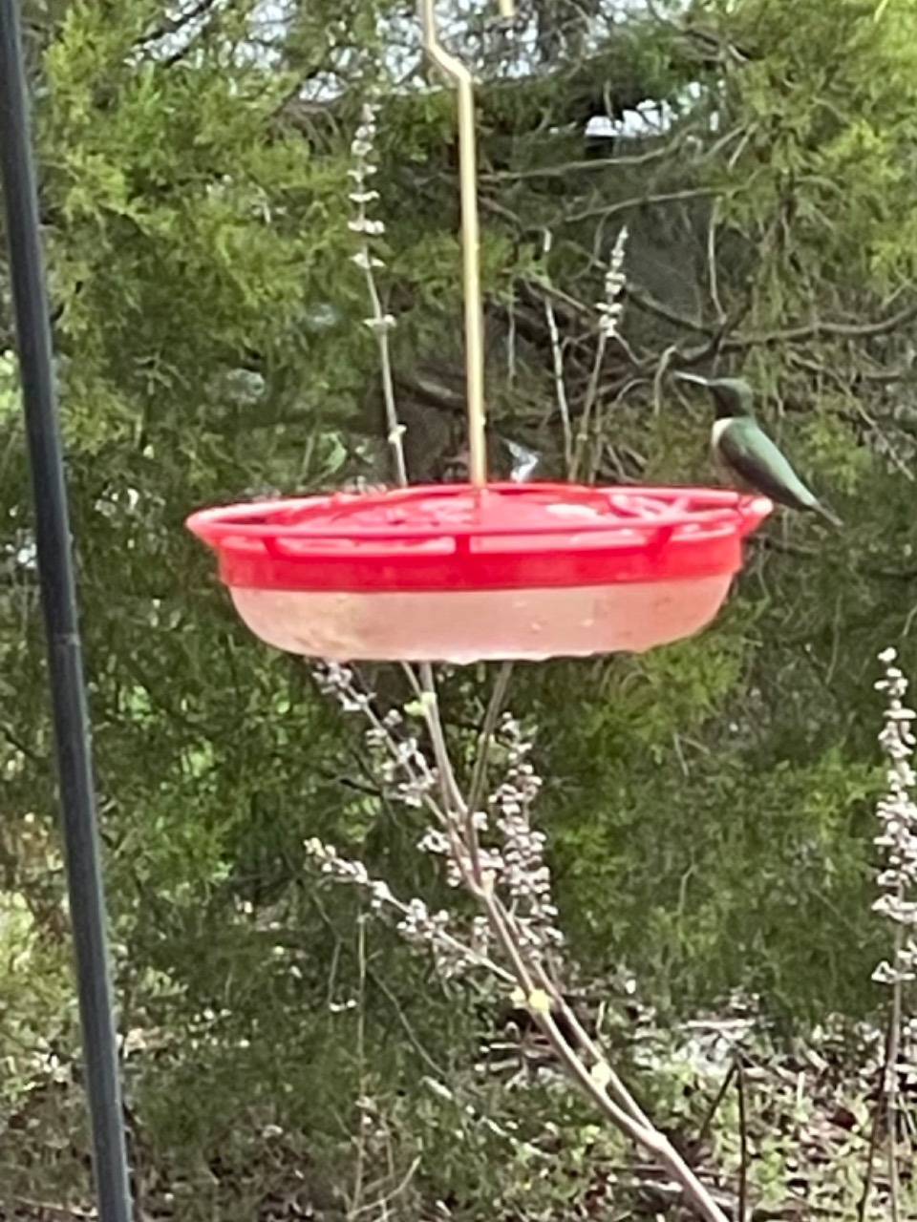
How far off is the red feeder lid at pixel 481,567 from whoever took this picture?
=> 37.8 in
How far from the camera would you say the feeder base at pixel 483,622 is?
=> 38.6 in
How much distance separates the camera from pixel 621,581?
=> 38.7 in
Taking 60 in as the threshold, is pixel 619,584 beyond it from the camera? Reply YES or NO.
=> NO
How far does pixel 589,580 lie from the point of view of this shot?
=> 38.4 in
